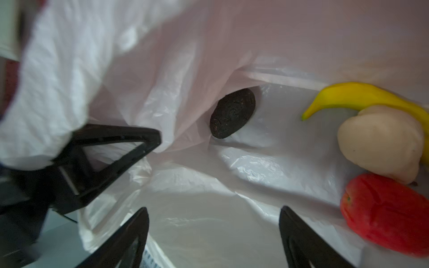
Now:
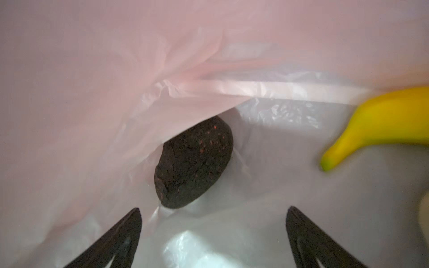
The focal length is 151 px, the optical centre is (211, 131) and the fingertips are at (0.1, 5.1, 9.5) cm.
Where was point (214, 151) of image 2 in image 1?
[248, 105]
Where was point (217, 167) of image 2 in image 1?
[247, 115]
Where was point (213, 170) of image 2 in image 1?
[245, 116]
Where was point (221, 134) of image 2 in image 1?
[251, 97]
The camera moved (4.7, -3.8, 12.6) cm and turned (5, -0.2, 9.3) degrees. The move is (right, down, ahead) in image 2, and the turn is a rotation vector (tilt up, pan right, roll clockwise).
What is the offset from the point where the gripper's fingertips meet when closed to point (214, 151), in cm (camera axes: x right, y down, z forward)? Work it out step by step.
In image 1: (248, 105)
Lens distortion: small, but non-square pixels can throw off triangulation
Depth ≈ 13.8 cm
Right of the camera = (x - centre x) · depth / focal length = (214 - 211) · 13.8 / 151 = 0.3 cm
Down from the camera = (y - centre y) · depth / focal length = (151 - 131) · 13.8 / 151 = 1.8 cm
From the fingertips = (right, down, depth) - fingertips = (0.3, 1.8, 13.8) - (0.1, 5.1, 9.5) = (0.2, -3.3, 4.3) cm
Is that point where the fingertips would close? no
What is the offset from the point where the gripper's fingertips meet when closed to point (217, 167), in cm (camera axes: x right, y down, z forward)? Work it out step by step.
In image 1: (247, 115)
Lens distortion: small, but non-square pixels can throw off triangulation
Depth ≈ 14.2 cm
Right of the camera ≈ 0.5 cm
Down from the camera ≈ 3.2 cm
From the fingertips = (right, down, depth) - fingertips = (0.5, 3.2, 14.2) - (0.1, 5.1, 9.5) = (0.4, -1.9, 4.7) cm
Is that point where the fingertips would close? no
